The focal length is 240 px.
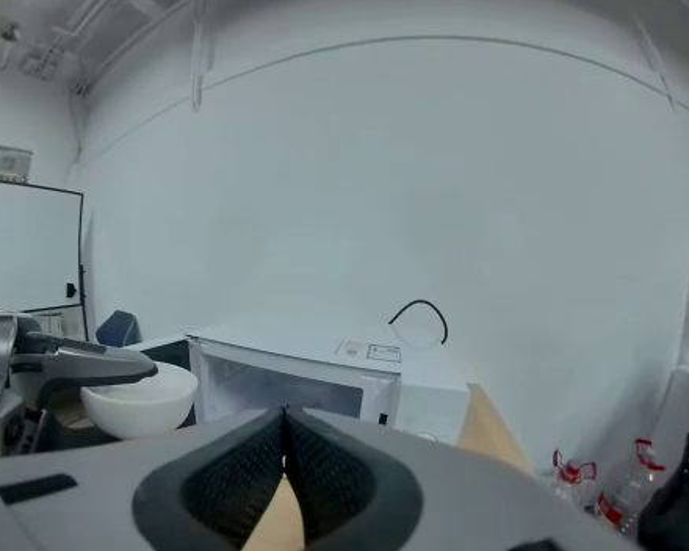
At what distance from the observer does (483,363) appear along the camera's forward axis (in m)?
0.765

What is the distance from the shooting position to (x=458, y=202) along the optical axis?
0.770 meters

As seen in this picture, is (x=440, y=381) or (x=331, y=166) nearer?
(x=440, y=381)

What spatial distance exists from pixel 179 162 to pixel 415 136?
1.095 metres

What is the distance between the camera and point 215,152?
0.916 meters

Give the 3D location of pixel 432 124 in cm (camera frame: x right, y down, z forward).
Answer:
(33.0, -52.8, 77.2)

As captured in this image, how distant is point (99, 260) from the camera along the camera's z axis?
3.660 feet

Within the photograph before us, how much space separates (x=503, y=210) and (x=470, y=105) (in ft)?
1.292

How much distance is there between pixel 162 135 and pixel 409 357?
5.142ft

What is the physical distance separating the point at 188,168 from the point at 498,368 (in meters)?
1.558

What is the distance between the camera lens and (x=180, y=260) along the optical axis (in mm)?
966

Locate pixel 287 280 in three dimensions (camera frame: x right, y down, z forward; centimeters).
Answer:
(-21.5, 2.0, 87.6)

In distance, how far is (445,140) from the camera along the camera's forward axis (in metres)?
0.768

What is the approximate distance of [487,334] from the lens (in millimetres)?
763

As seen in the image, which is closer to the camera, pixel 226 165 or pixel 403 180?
pixel 403 180

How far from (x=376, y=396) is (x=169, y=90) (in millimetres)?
1789

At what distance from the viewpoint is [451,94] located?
2.473 ft

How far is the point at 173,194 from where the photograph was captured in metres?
0.965

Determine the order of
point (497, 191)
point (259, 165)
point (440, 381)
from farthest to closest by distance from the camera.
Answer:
point (259, 165) > point (497, 191) > point (440, 381)

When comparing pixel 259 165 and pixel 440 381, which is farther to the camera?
pixel 259 165

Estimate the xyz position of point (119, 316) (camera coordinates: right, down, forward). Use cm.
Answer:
(-138.7, 25.3, 104.8)

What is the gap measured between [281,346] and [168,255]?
1.042m

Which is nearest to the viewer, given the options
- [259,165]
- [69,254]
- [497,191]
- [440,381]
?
[440,381]
